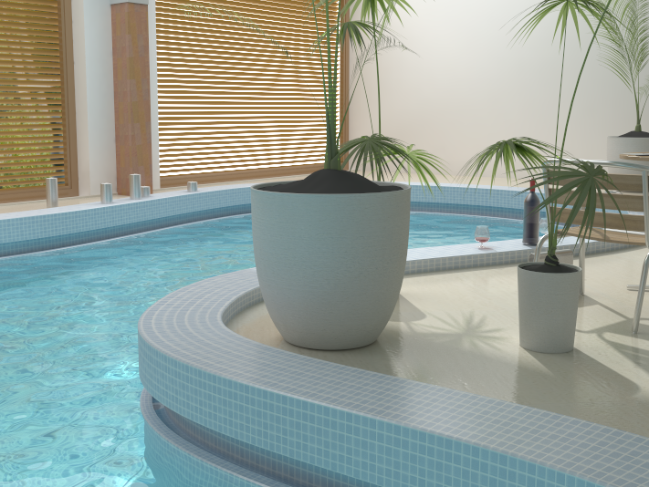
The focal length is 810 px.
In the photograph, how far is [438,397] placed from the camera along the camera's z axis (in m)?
2.51

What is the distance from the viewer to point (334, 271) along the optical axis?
308cm

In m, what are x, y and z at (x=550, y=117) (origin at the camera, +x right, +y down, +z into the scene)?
(3.11, -1.74, 11.29)

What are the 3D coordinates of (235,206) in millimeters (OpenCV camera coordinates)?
(-1069, -442, 9611)

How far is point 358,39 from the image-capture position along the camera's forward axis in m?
3.86

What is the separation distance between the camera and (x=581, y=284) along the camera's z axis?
14.0 ft

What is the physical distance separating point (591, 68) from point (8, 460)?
32.1 ft

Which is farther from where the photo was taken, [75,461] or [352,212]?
[352,212]

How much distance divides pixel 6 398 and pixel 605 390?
7.86ft

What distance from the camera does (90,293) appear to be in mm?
5427

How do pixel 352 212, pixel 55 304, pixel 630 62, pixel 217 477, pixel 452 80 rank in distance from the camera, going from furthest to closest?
pixel 452 80, pixel 630 62, pixel 55 304, pixel 352 212, pixel 217 477

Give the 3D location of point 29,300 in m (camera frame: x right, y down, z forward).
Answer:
(-1.92, 0.37, 5.20)

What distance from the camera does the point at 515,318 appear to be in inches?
149

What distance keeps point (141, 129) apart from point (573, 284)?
695cm

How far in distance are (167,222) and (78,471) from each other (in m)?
6.03

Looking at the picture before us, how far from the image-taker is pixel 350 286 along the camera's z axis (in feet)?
10.2

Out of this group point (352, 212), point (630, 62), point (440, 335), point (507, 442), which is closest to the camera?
point (507, 442)

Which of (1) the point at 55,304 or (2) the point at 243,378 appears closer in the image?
(2) the point at 243,378

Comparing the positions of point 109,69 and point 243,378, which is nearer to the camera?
point 243,378

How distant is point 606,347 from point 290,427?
1.50 m

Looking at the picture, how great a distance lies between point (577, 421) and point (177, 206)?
672 centimetres

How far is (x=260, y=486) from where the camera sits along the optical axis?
265 cm

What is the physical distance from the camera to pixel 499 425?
2.30 m
